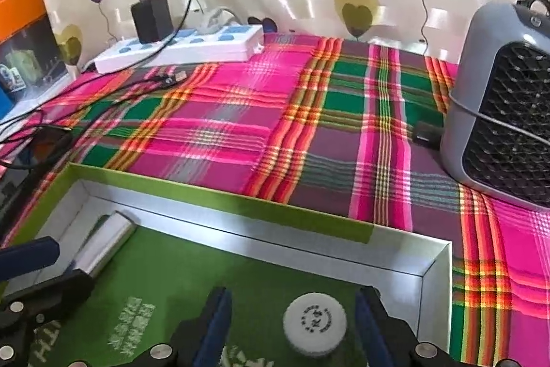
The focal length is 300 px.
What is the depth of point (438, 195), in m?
0.182
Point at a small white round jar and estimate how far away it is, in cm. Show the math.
Position in the image: (314, 325)
Opposite edges: (291, 347), (337, 301)
Span in the image = √((337 - 291)² + (347 - 301)²) = 65 px
Actual span ≈ 2.7 cm
Depth = focal length · actual span / span in the image = 300 · 2.7 / 65 = 12.5 cm
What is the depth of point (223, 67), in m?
0.304
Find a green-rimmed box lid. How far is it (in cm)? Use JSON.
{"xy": [215, 203], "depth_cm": 14.8}
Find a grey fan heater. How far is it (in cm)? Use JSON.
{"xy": [535, 106], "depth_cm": 11.6}
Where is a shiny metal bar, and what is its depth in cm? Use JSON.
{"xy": [106, 240], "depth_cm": 15.5}
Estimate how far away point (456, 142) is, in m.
0.163
